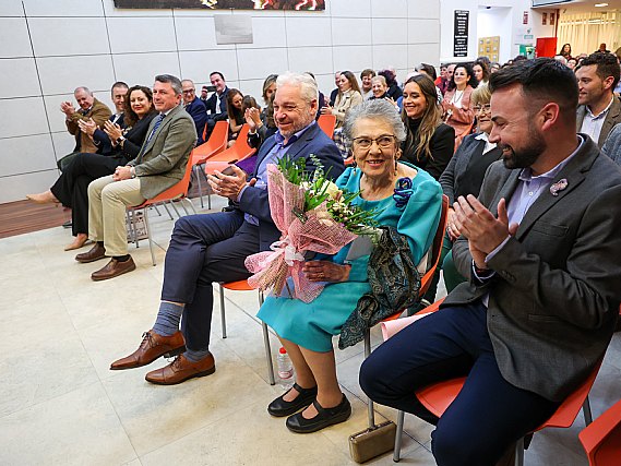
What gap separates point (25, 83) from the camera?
21.9 ft

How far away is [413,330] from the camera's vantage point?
67.5 inches

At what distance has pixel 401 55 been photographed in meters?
10.6

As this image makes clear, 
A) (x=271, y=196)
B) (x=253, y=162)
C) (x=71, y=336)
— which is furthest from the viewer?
(x=253, y=162)

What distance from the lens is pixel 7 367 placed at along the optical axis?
2.80 meters

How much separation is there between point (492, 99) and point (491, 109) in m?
0.03

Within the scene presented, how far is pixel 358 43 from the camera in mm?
9839

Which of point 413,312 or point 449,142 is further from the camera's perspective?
point 449,142

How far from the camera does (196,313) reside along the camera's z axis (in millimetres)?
2477

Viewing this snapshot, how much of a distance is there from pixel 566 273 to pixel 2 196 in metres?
7.44

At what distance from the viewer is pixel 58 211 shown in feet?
20.1

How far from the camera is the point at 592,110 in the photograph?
3253 mm

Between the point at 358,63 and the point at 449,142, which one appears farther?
the point at 358,63

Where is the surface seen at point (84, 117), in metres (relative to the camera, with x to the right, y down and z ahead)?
(-2.47, -1.26, 5.34)

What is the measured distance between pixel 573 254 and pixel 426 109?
206 centimetres

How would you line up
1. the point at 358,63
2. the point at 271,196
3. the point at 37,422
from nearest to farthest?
1. the point at 271,196
2. the point at 37,422
3. the point at 358,63

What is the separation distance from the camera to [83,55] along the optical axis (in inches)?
276

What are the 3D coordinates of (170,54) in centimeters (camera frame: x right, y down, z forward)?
(-221, -283, 775)

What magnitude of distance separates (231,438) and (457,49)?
12633mm

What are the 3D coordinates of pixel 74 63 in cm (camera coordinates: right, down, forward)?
(-337, -242, 697)

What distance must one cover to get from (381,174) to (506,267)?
78cm

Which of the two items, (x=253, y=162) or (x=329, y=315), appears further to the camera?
(x=253, y=162)

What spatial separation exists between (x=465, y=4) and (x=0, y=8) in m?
10.4
